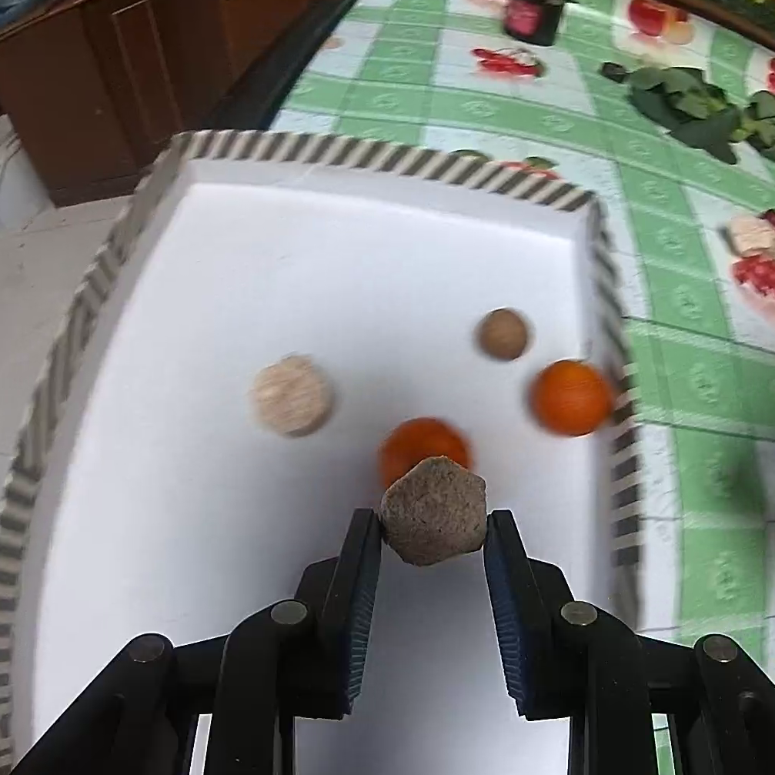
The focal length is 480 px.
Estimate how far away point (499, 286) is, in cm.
22.4
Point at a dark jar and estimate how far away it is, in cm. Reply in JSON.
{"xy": [533, 17], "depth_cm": 33.5}
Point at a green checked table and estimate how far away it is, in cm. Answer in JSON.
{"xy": [704, 340], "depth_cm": 23.4}
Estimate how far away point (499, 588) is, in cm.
9.8
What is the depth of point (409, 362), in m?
0.201
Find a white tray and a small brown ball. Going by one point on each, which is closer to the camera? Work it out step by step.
White tray: pixel (321, 265), depth ≈ 21.4 cm
Small brown ball: pixel (502, 332), depth ≈ 19.3 cm
Depths: 19.3 < 21.4
Answer: small brown ball
